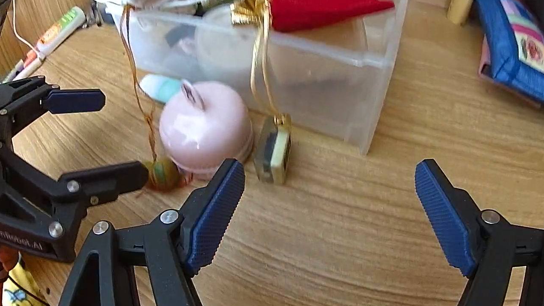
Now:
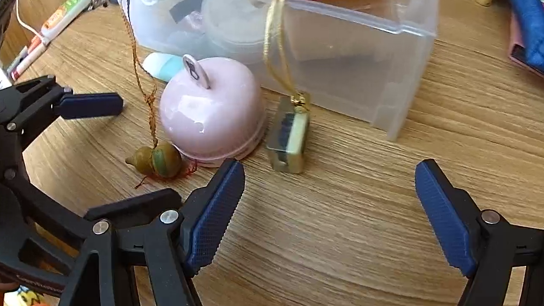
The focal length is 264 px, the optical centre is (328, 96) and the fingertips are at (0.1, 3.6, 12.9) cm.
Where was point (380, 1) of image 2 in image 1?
[352, 31]
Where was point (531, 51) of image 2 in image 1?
[497, 70]
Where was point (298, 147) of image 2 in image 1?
[281, 160]
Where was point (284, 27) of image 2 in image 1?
[267, 57]
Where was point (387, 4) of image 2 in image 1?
[357, 34]
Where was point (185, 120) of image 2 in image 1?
[182, 137]
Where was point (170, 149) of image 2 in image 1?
[169, 163]
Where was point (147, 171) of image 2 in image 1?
[146, 182]
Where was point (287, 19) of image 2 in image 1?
[270, 50]
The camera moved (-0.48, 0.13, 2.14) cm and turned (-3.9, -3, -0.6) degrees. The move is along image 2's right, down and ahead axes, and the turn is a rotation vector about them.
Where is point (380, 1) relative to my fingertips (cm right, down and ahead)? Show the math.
In image 1: (352, 31)
Lens distortion: too large to triangulate
Estimated depth: about 13.3 cm
Right of the camera: about 2.8 cm
Down from the camera: about -5.1 cm
From the fingertips = (right, down, depth) - fingertips = (2.8, -5.1, 13.3) - (0.1, 3.6, 12.9) = (2.7, -8.7, 0.4) cm
Would the fingertips close on that exact spot? no
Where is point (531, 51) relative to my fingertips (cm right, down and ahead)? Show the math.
In image 1: (497, 70)
Lens distortion: too large to triangulate
Estimated depth: about 15.7 cm
Right of the camera: about 15.7 cm
Down from the camera: about -3.4 cm
From the fingertips = (right, down, depth) - fingertips = (15.7, -3.4, 15.7) - (0.1, 3.6, 12.9) = (15.6, -7.0, 2.8) cm
Would the fingertips close on that exact spot? no
